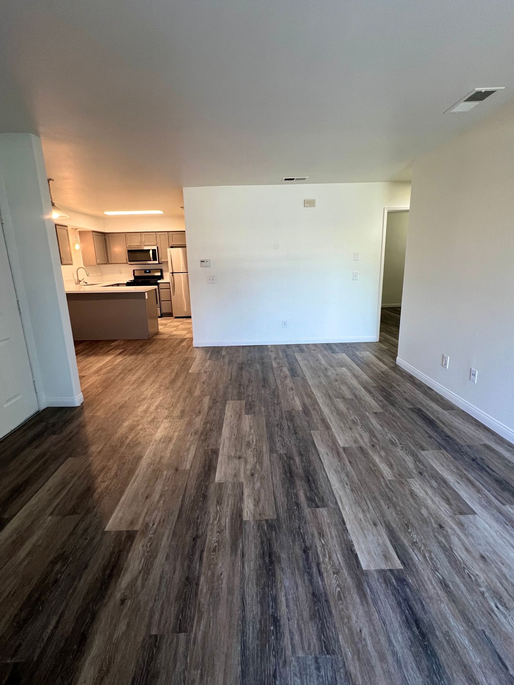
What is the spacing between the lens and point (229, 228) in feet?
14.8

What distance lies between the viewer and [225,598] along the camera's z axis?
128 cm

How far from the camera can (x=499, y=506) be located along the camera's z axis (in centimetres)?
174

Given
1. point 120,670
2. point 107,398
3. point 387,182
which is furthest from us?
point 387,182

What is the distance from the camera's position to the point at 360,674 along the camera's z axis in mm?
1041

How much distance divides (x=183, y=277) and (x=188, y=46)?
5764mm

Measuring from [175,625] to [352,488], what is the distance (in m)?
1.16

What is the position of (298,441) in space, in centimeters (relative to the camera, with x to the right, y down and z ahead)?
(32, 78, 236)

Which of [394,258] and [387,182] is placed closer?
[387,182]

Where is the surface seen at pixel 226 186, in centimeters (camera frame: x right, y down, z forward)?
(-45, -231, 431)

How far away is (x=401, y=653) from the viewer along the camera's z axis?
110 cm

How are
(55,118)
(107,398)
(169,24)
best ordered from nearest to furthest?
(169,24)
(55,118)
(107,398)

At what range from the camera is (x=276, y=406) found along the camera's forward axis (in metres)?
2.92

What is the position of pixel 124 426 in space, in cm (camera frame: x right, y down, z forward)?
(-119, 75, 266)

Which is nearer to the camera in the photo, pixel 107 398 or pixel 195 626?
pixel 195 626

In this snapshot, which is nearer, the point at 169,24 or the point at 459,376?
the point at 169,24

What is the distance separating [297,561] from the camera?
1426mm

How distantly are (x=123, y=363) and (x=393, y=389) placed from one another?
361cm

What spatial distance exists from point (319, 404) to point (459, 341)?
144 cm

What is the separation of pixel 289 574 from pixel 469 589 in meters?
0.76

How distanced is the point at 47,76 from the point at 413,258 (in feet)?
11.9

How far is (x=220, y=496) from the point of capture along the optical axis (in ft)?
6.00

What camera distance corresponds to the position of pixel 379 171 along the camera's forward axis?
12.5 ft
